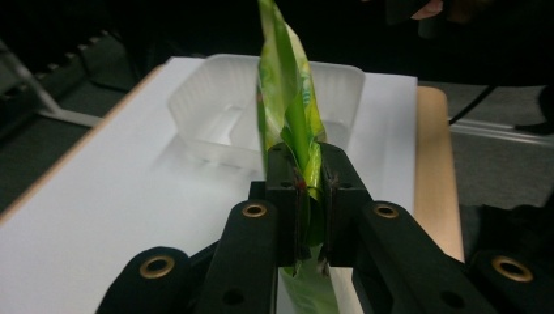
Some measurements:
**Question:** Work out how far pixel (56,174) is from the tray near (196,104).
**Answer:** ~23.7 cm.

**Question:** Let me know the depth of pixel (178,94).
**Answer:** ~37.5 cm.

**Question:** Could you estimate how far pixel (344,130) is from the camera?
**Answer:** ~42.3 cm.

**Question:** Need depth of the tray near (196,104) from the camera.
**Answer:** ~41.4 cm.

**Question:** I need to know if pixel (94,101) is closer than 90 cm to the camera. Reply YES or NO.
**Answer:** NO.

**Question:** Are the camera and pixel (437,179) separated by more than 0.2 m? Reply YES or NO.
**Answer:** YES.

